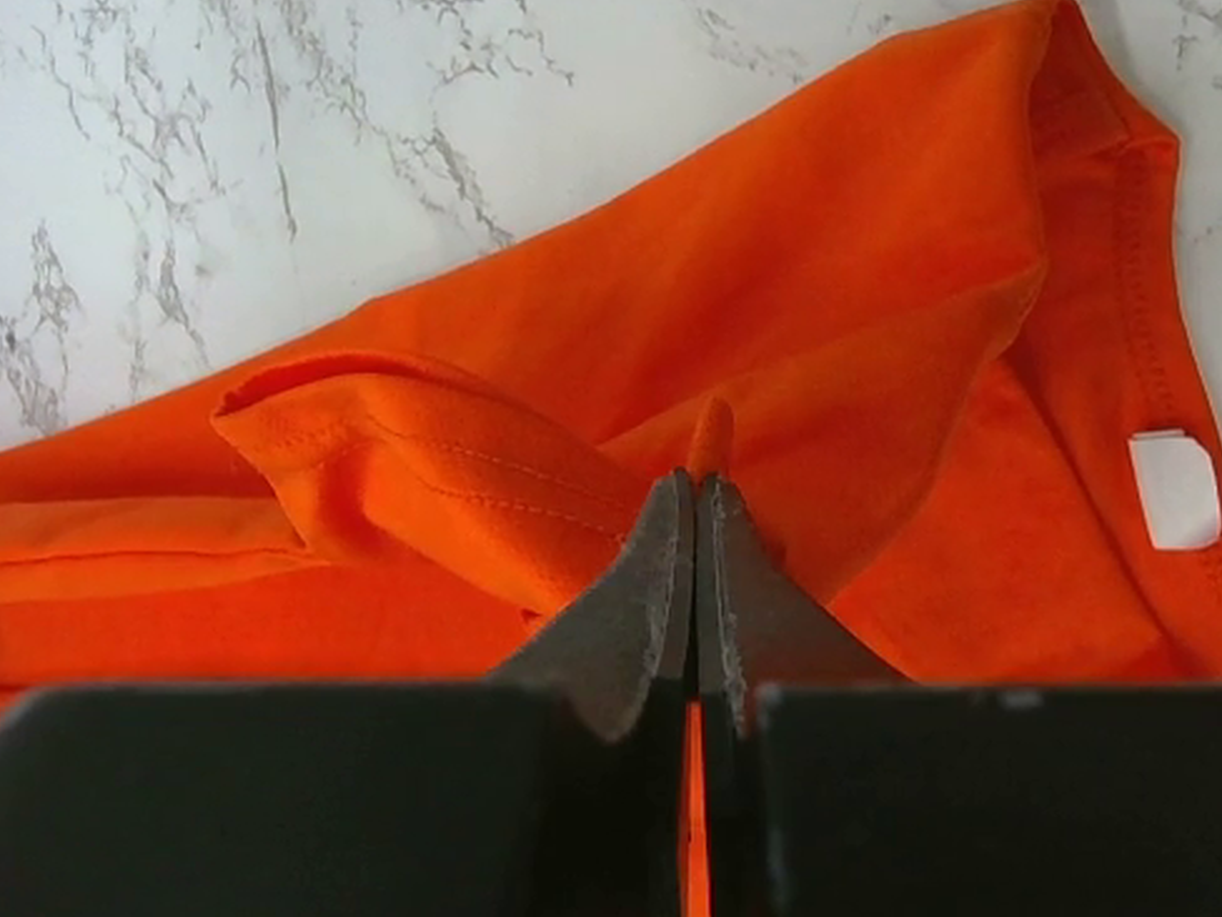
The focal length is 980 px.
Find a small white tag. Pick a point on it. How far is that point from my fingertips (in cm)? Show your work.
Where the fingertips would meet: pixel (699, 505), depth ~ 14.9 cm
Small white tag: pixel (1175, 472), depth ~ 21.8 cm
Forward = object depth - fingertip depth = 21.8 - 14.9 = 6.9 cm
Right of the fingertips ~ 10.6 cm
Down from the fingertips ~ 0.3 cm
Total distance = sqrt(forward**2 + right**2 + down**2) = sqrt(6.9**2 + 10.6**2 + 0.3**2) = 12.7 cm
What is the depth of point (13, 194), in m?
0.44
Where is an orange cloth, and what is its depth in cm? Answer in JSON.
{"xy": [912, 271], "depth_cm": 24.2}
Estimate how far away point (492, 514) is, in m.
0.17
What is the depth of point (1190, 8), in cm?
22.8
